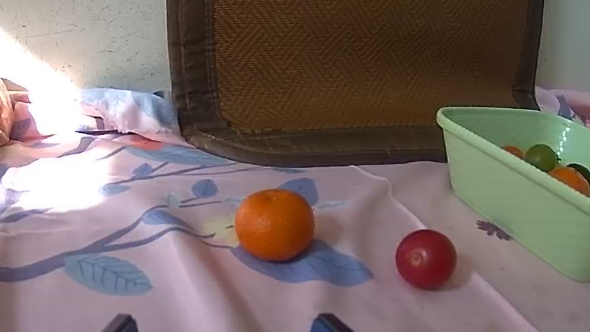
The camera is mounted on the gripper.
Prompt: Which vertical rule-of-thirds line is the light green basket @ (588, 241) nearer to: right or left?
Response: right

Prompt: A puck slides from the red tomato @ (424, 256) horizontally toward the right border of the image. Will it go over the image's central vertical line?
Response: no

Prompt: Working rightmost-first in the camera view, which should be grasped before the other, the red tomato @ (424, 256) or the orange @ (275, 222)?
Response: the red tomato

